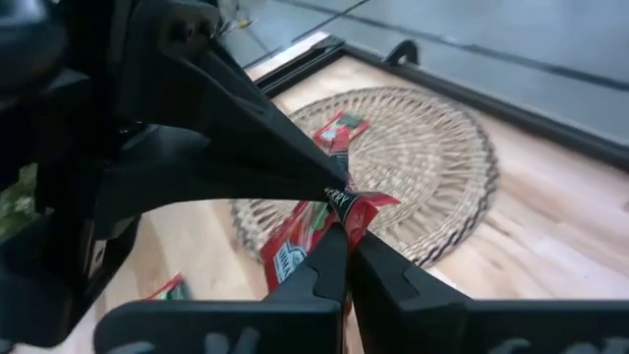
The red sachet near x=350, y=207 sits 0.5 inches from the gripper's fingertips.
